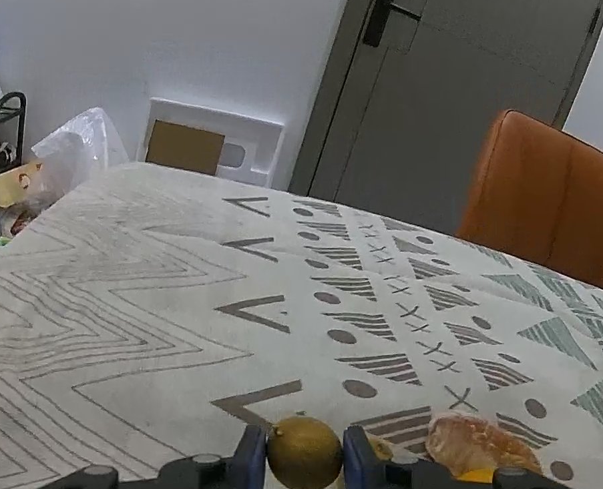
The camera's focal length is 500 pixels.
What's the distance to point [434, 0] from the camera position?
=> I'd say 1.48 m.
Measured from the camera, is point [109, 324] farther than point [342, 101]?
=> No.
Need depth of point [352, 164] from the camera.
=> It's about 1.71 m away.
